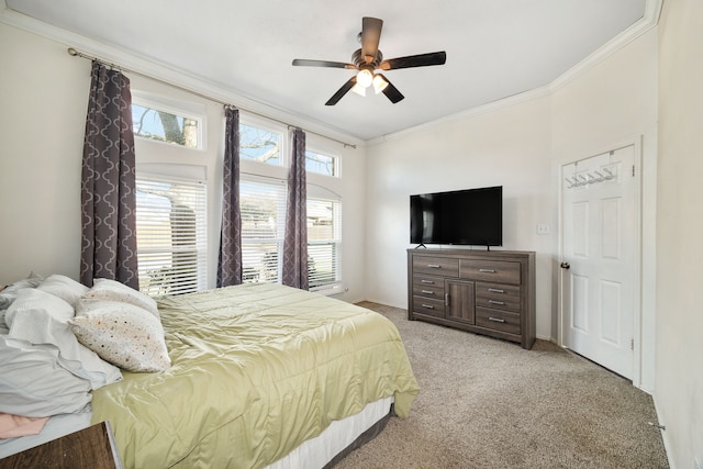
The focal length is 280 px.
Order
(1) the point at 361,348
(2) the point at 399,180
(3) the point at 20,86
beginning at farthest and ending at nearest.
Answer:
1. (2) the point at 399,180
2. (3) the point at 20,86
3. (1) the point at 361,348

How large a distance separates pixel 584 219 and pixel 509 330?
1.42 m

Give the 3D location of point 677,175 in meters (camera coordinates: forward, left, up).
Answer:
(1.50, -1.75, 0.32)

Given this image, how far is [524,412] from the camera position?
1.99 metres

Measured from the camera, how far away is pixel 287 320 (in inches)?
73.0

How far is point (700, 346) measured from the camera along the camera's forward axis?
1.08 meters

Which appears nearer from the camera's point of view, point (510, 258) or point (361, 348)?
point (361, 348)

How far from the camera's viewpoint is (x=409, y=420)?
1922mm

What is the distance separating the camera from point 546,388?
90.3 inches

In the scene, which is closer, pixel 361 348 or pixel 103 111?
pixel 361 348

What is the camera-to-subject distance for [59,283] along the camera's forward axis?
64.9 inches

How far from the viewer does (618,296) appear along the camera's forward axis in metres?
2.53

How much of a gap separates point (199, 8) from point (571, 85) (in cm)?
364

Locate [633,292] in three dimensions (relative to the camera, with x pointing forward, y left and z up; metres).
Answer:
(2.39, -2.41, -0.50)

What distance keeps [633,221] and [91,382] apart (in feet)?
12.2

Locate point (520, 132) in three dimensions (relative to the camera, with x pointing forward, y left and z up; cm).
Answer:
(353, -213, 129)

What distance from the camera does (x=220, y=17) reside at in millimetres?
2219

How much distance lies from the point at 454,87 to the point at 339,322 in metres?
3.03

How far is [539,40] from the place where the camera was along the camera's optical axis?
2.48 metres

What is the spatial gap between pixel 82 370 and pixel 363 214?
4485 mm

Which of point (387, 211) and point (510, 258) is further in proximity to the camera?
point (387, 211)

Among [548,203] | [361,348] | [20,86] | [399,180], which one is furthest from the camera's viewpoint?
[399,180]

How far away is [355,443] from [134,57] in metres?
3.78
